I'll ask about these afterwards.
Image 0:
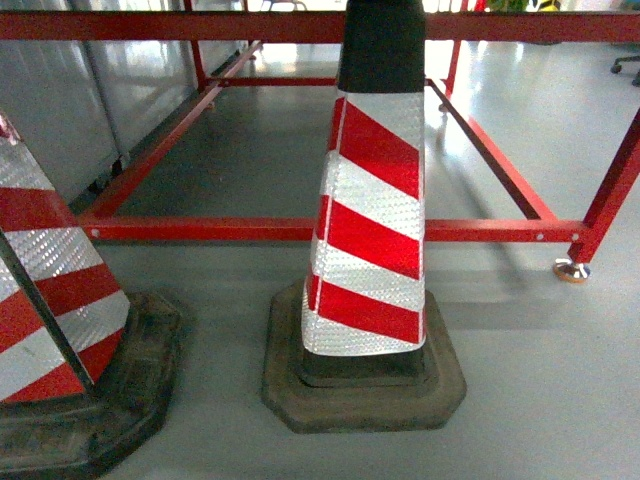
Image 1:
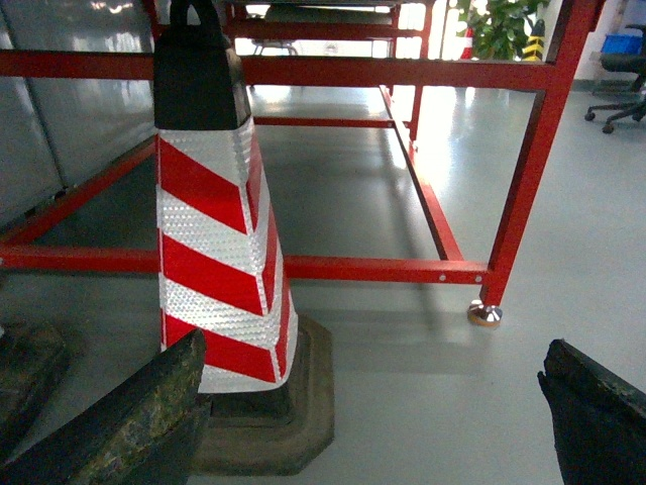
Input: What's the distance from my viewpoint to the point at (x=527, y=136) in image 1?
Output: 74 centimetres
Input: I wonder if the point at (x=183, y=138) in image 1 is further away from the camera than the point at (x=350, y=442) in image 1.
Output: No
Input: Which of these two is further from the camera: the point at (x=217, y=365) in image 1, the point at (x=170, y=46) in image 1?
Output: The point at (x=217, y=365) in image 1
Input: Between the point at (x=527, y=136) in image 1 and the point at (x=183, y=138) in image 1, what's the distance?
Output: 60 centimetres
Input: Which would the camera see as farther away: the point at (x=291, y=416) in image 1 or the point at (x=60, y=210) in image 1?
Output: The point at (x=60, y=210) in image 1
